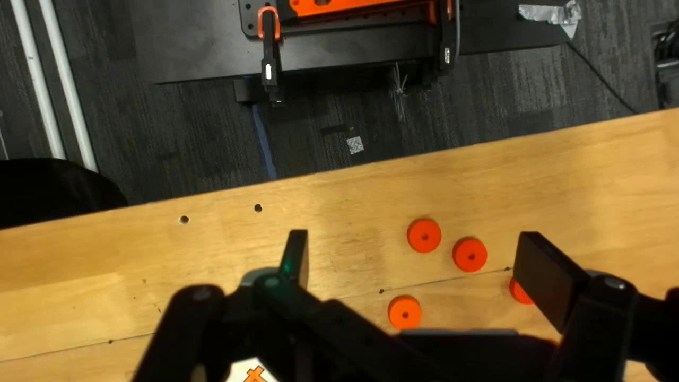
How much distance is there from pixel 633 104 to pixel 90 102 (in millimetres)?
1850

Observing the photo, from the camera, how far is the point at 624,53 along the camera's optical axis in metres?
1.36

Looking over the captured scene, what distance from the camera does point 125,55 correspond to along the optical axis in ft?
4.15

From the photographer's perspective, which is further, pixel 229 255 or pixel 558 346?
pixel 229 255

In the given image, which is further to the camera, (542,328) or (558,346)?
(542,328)

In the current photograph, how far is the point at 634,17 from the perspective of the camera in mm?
1350

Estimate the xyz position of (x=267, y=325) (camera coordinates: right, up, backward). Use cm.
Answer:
(-2.1, -3.8, -11.2)

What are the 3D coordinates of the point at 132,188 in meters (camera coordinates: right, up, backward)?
(-0.701, 0.017, -1.314)

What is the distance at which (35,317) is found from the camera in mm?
428

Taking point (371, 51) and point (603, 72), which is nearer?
point (371, 51)

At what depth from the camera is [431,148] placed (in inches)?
52.77

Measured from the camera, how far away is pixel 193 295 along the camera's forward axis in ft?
0.34

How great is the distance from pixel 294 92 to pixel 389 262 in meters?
0.97

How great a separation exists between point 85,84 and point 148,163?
1.042ft

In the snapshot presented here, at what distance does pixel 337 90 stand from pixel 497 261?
3.159ft

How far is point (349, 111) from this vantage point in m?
1.31

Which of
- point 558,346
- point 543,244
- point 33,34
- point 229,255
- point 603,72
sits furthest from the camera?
point 603,72

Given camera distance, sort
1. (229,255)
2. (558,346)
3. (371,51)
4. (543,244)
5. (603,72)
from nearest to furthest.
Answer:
(558,346) < (543,244) < (229,255) < (371,51) < (603,72)

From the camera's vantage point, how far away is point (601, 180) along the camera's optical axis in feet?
1.43

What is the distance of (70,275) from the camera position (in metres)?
0.42

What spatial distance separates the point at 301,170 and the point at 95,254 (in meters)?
0.92

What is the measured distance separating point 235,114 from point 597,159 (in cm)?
109.8

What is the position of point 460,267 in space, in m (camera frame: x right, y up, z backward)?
(0.134, -0.083, -0.436)
